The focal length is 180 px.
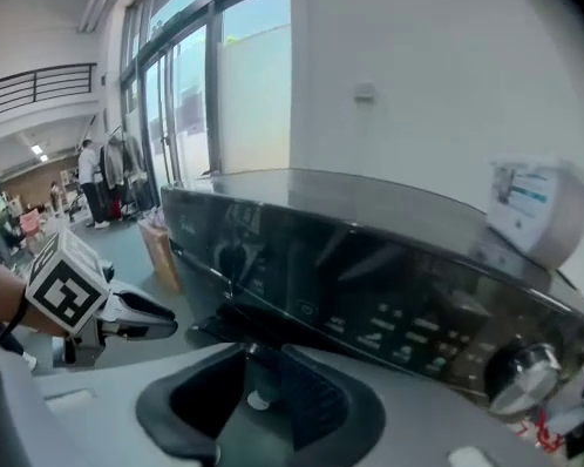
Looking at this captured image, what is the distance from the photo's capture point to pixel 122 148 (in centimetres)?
176.3

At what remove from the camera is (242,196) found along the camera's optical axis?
0.143 metres

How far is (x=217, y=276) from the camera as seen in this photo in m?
0.163

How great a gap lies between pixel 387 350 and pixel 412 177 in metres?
0.867

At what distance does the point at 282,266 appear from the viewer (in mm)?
143

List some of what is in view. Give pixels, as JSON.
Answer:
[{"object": "knob", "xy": [522, 371]}]

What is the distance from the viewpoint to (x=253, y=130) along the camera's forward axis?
131.4 cm

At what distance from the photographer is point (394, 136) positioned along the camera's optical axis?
2.389ft

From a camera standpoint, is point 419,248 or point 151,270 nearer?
point 419,248

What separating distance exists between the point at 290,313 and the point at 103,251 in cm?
248.0

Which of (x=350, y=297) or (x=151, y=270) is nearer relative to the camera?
(x=350, y=297)

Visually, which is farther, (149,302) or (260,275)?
(149,302)

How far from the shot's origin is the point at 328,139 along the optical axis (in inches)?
33.82

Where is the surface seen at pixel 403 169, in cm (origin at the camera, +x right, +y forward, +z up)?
(51.1, 75.6, 29.8)

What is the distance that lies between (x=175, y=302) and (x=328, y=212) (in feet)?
4.178

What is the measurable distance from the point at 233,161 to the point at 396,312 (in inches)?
65.54

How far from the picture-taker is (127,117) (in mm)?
2057

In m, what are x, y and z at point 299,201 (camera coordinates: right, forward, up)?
(0.006, 0.139, 0.025)
